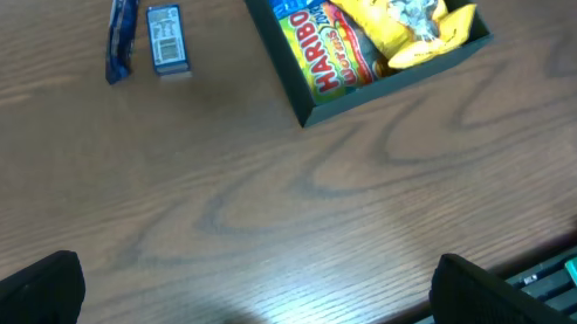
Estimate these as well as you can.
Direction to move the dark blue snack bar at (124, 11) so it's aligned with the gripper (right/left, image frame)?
right
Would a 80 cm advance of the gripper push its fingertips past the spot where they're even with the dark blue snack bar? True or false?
true
